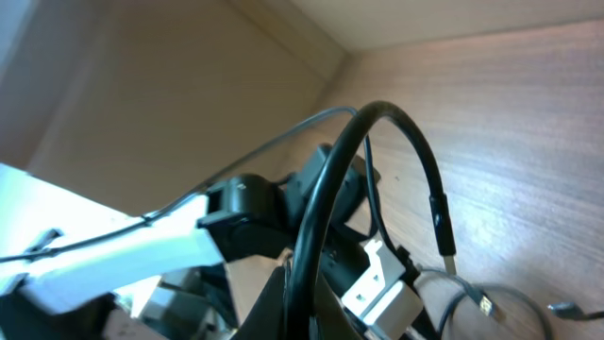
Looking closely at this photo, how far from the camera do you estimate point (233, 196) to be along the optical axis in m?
0.284

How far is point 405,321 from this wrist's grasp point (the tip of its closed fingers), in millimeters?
166

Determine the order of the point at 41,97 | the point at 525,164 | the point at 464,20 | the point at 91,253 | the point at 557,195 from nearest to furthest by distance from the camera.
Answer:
the point at 91,253
the point at 557,195
the point at 525,164
the point at 464,20
the point at 41,97

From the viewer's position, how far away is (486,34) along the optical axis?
0.530 metres

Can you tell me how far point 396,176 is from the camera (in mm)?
550

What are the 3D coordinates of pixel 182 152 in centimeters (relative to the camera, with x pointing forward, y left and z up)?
(89.1, 33.9, 4.8)

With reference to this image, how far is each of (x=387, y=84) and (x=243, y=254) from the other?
56.4 cm

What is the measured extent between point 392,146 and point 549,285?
33.8 centimetres

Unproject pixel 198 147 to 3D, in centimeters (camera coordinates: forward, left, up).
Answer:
(90.3, 29.6, 6.3)

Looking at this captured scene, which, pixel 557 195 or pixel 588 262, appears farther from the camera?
pixel 557 195

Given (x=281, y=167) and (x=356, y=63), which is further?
(x=281, y=167)

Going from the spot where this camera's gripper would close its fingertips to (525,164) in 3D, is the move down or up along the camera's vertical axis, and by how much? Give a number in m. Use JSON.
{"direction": "up", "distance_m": 0.040}

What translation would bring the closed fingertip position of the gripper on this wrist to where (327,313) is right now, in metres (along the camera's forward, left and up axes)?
(-0.031, -0.006, 0.005)

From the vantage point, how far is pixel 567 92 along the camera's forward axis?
0.378 m

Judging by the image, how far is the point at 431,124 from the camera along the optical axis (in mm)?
539

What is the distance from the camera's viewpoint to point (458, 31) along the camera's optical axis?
0.577 meters

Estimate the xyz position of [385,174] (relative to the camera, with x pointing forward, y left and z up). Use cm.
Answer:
(57.5, -16.3, -1.0)

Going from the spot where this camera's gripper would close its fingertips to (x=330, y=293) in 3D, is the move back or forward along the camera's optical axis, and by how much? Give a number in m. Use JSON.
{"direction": "back", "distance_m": 0.022}

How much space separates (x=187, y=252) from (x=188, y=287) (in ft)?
8.070

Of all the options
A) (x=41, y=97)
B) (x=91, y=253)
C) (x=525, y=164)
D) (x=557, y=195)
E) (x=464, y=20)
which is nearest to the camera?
(x=91, y=253)

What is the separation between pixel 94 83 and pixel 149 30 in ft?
0.645

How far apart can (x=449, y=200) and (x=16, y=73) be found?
3.242ft

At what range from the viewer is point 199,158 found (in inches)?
35.94

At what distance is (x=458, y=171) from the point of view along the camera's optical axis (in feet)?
1.481

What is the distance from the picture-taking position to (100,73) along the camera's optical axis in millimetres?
783

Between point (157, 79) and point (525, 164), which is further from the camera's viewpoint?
point (157, 79)

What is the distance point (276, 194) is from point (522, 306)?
0.282 m
